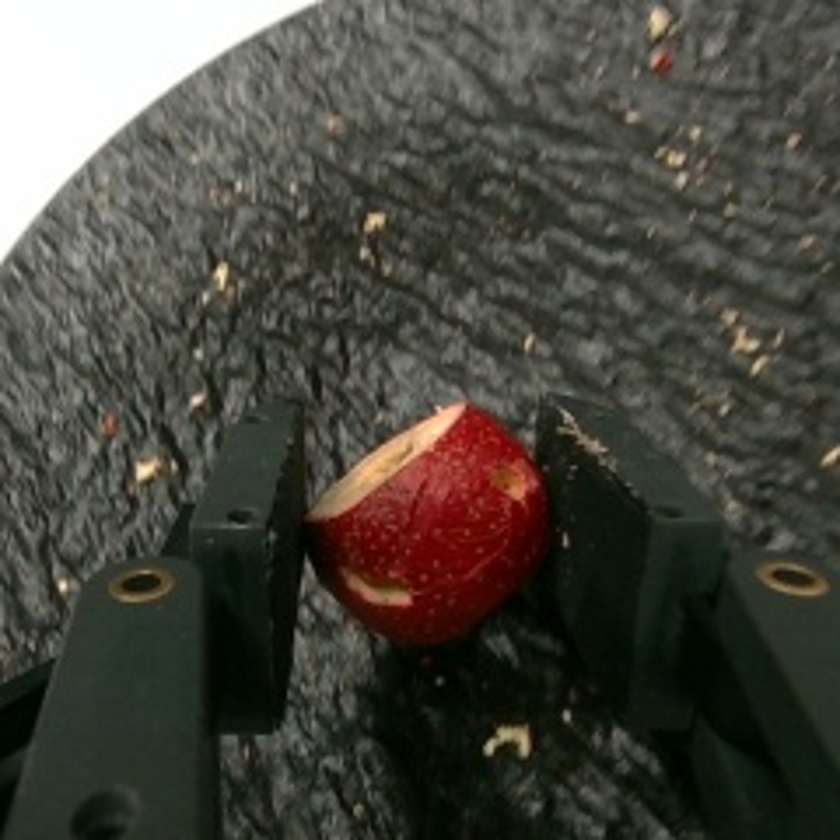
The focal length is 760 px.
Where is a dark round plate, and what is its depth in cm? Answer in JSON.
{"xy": [768, 246], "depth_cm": 12.4}
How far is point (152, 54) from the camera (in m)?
0.268
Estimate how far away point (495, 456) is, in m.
0.091
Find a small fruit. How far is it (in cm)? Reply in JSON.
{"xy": [425, 530], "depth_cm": 8.6}
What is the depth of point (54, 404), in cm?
17.0
